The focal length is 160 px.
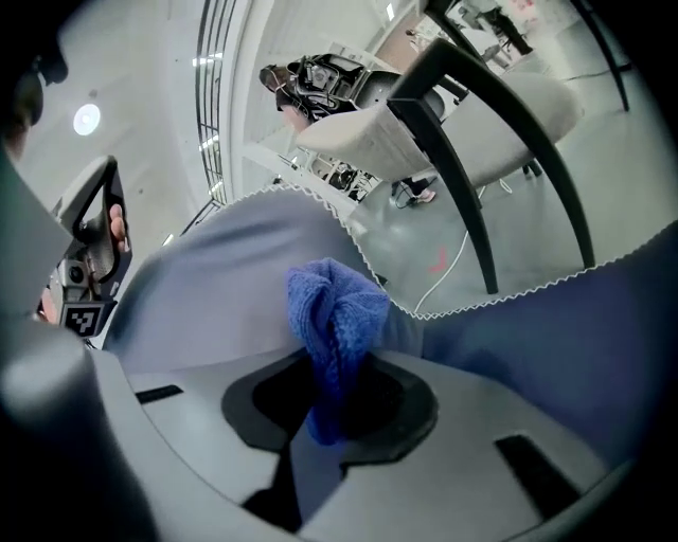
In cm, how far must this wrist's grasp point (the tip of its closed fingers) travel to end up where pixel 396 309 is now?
12.5

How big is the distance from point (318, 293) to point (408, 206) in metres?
1.429

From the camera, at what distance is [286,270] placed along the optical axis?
143mm

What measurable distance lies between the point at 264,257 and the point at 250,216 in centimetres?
4.4

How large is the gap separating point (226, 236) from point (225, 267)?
0.032 metres

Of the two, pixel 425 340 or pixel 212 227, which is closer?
pixel 212 227

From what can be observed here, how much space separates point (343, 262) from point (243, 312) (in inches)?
4.23

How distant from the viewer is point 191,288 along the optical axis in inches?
5.06

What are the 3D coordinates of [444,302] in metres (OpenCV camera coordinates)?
(0.457, 0.160, 0.613)

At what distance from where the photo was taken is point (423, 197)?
102.9cm

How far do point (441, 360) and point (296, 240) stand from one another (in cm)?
21.1

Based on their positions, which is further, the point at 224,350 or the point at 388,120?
the point at 388,120

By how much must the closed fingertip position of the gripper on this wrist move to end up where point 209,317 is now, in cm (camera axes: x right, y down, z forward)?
(-11.6, -0.4, 1.7)

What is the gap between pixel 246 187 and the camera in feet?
10.746

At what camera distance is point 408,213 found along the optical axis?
123.6cm

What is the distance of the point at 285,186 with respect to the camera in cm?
13.7

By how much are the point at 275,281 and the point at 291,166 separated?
9.770 ft

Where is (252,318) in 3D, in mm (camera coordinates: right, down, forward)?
(-77, 47, 129)

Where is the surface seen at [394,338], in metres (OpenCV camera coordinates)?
(0.067, 0.088, 0.177)

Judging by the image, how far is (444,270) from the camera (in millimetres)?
692

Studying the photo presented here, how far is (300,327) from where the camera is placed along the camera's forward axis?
3.27 inches

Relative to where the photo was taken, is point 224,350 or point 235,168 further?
point 235,168

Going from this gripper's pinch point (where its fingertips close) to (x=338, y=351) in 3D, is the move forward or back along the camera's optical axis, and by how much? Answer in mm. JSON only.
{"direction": "back", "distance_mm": 24}

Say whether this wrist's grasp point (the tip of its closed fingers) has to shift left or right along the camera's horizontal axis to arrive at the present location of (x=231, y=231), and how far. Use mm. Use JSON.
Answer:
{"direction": "left", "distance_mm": 101}

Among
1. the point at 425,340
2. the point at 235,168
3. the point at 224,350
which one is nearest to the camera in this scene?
the point at 224,350

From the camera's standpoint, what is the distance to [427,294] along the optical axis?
721mm

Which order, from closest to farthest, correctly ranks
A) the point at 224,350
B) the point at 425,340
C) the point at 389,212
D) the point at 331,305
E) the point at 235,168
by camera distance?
the point at 331,305, the point at 224,350, the point at 425,340, the point at 389,212, the point at 235,168
